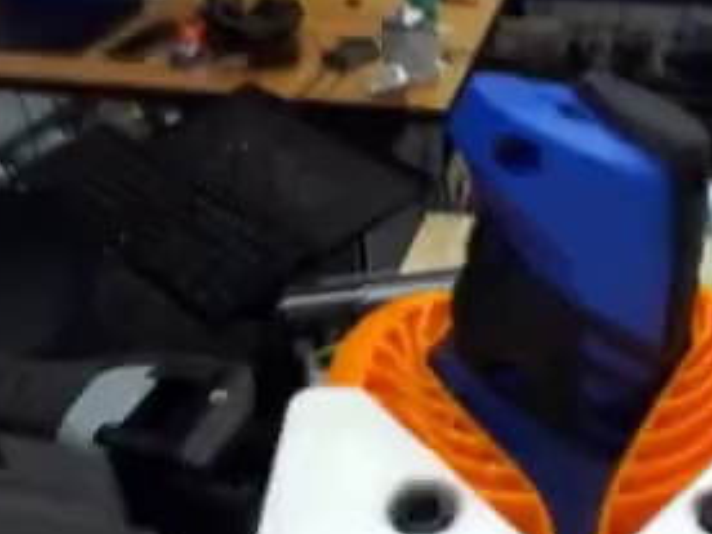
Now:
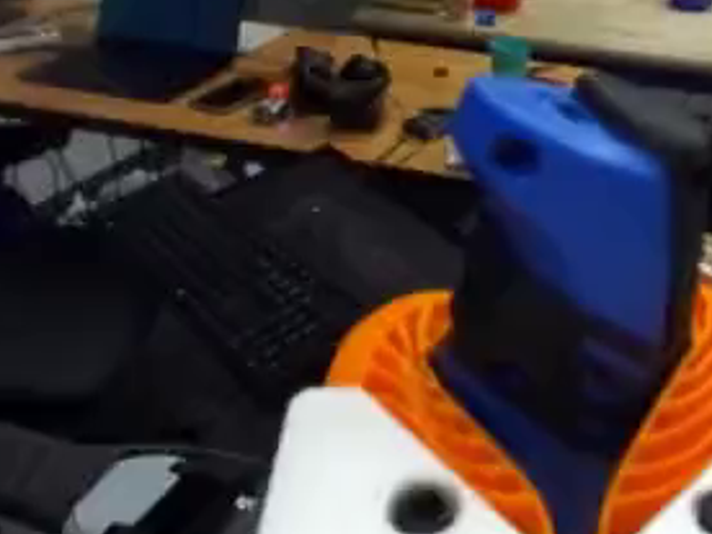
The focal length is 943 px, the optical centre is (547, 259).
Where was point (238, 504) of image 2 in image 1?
[213, 398]
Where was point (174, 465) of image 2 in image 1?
[149, 373]
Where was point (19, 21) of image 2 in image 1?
out of view
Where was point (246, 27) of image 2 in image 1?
out of view
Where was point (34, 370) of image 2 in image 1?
out of view
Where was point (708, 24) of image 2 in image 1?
out of view
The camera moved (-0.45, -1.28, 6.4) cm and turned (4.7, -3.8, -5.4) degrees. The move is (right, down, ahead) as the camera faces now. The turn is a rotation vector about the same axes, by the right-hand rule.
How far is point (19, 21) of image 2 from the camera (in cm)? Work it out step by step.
In image 1: out of view, so can't triangulate
Depth by eye ≈ 206.3 cm
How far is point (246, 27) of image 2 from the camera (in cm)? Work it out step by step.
In image 1: out of view, so can't triangulate
Depth by eye ≈ 211.6 cm
